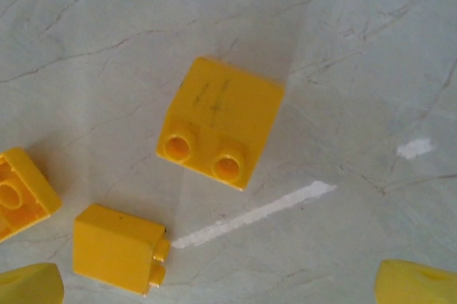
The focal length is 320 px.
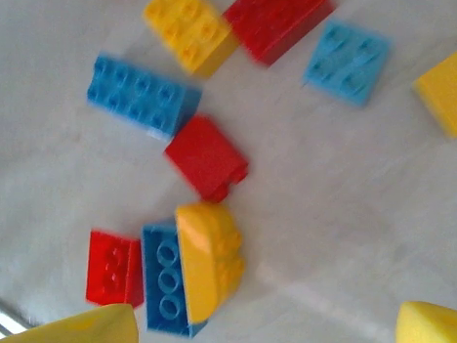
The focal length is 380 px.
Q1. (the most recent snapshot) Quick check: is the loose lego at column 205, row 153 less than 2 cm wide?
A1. no

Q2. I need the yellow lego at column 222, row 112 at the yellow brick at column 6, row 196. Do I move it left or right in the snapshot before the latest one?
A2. left

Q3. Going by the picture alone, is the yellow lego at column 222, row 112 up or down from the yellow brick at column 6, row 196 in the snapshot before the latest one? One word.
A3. up

